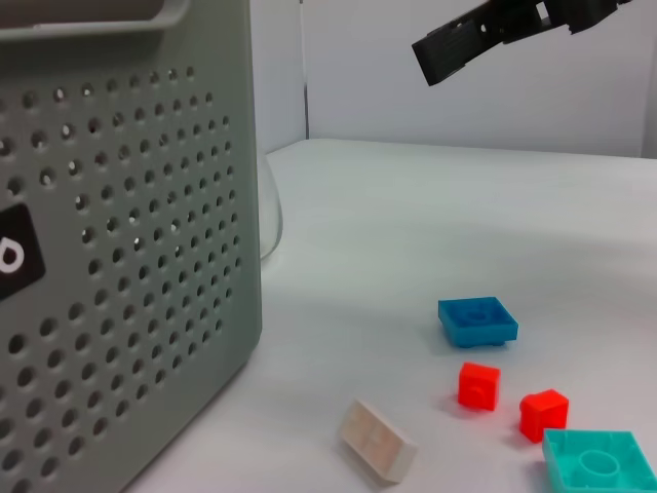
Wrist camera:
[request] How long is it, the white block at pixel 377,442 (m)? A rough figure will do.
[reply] 0.03 meters
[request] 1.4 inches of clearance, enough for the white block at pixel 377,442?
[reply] Yes
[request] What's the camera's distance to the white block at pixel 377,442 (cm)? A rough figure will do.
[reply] 23 centimeters
